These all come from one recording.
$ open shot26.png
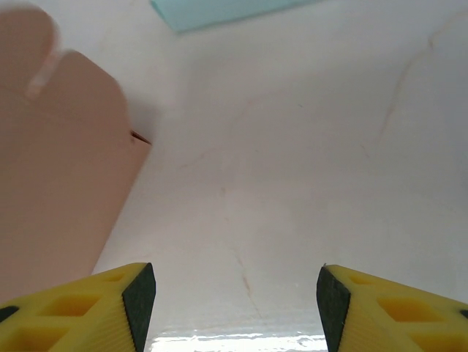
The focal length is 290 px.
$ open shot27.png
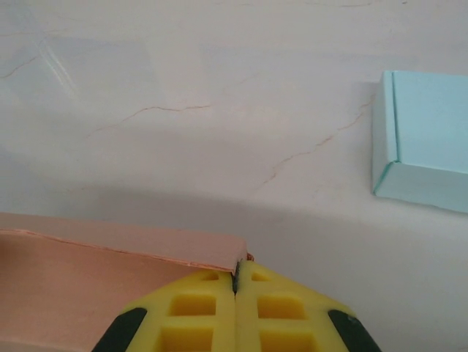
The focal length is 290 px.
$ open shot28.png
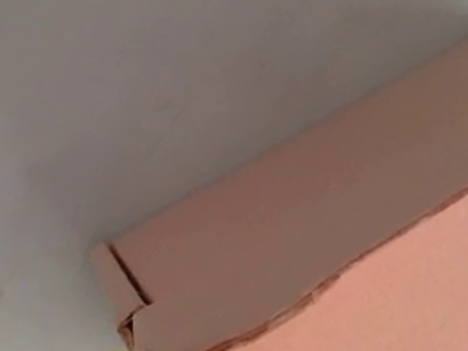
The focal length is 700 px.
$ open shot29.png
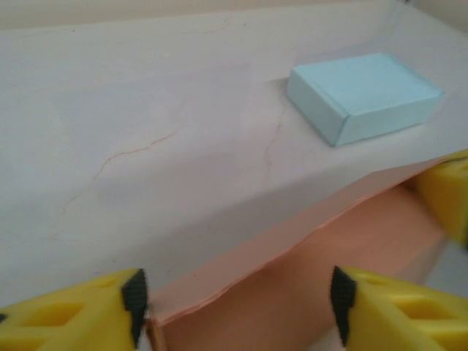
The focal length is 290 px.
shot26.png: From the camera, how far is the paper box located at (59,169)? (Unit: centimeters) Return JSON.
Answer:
{"answer_cm": 17.5}
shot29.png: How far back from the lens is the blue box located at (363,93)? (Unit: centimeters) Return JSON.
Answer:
{"answer_cm": 31.7}
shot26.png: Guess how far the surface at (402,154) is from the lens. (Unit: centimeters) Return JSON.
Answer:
{"answer_cm": 20.5}
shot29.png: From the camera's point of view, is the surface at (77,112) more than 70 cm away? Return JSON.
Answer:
{"answer": false}
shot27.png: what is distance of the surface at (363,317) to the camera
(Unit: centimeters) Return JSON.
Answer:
{"answer_cm": 17.8}
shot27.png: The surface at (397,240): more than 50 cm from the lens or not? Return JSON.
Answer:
{"answer": false}
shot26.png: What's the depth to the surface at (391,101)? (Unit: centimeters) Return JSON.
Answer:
{"answer_cm": 21.1}
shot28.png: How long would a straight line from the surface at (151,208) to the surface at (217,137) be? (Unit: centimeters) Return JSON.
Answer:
{"answer_cm": 3.0}
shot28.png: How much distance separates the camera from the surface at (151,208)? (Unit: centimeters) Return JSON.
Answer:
{"answer_cm": 21.6}
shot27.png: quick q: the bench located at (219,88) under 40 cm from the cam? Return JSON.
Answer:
{"answer": true}
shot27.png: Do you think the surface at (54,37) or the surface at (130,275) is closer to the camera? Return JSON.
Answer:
{"answer": "surface at (130,275)"}
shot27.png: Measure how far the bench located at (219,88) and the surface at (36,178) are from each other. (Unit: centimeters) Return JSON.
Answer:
{"answer_cm": 20.1}
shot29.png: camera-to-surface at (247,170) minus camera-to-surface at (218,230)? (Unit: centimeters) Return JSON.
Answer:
{"answer_cm": 4.5}
